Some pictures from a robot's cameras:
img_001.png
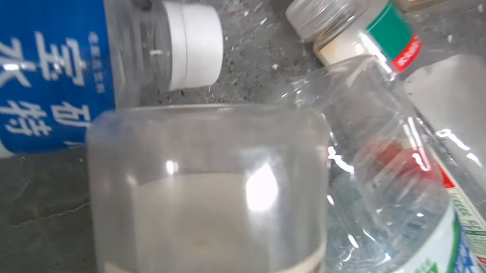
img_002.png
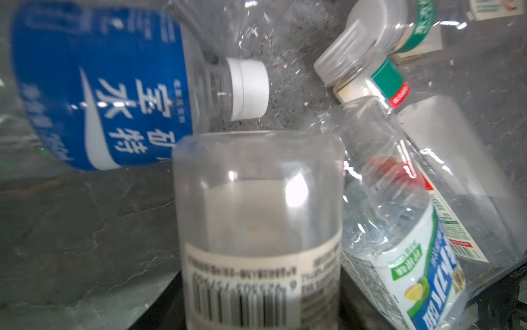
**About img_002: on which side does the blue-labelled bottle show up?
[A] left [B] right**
A

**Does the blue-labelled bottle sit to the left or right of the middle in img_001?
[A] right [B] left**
B

